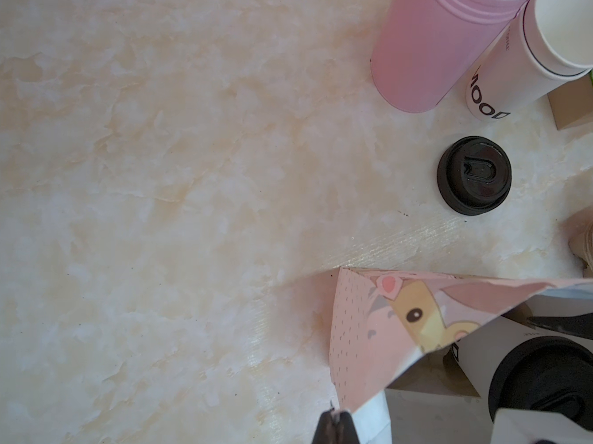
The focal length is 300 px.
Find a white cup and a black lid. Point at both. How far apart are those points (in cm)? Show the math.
White cup: at (561, 35), depth ≈ 26.2 cm
Black lid: at (475, 171), depth ≈ 35.3 cm
Difference across the image ≈ 9.5 cm
Depth difference = 35.3 − 26.2 = 9.1 cm
Straight-line distance = √(difference across the image² + depth difference²) = √(9.5² + 9.1²) = 13.2 cm
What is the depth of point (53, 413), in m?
0.300
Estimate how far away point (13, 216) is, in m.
0.305
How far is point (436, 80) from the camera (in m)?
0.313
